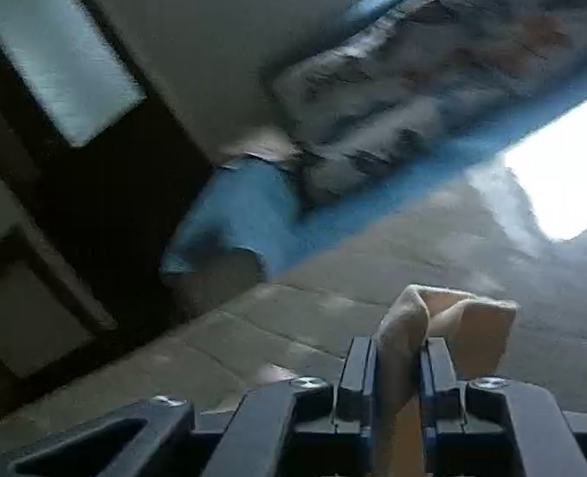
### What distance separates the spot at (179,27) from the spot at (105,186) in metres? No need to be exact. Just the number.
0.9

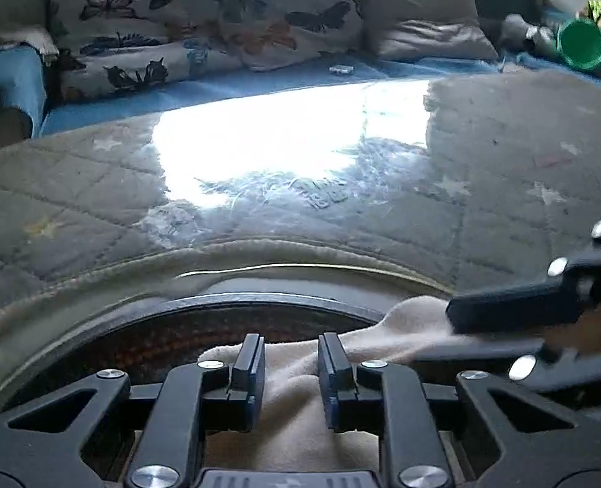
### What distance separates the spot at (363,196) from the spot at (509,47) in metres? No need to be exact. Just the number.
2.1

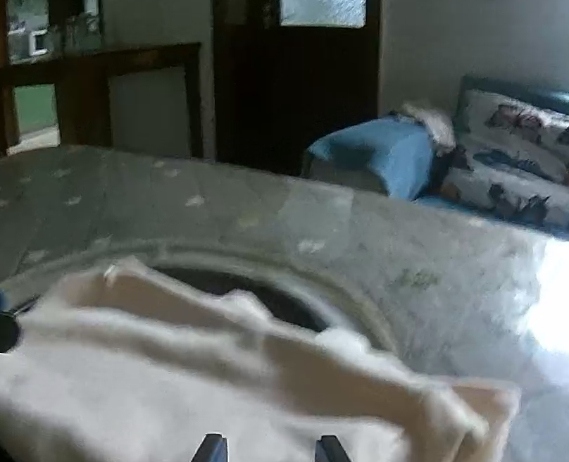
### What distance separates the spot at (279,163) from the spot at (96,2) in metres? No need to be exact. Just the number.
1.7

